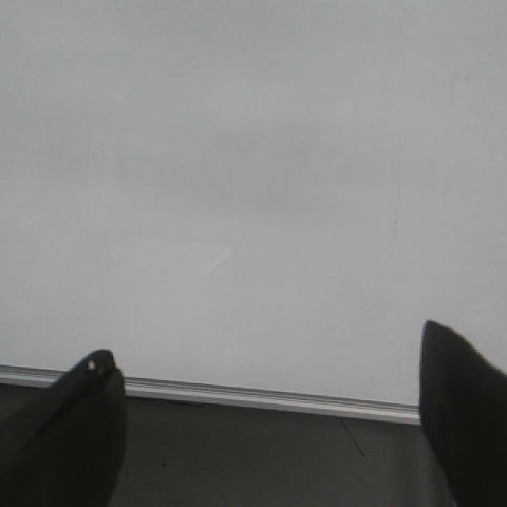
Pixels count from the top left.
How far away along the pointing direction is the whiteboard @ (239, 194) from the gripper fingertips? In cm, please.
22.6 cm

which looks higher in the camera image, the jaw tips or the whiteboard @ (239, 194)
the whiteboard @ (239, 194)

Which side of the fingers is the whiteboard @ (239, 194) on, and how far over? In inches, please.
0.8 in to the left

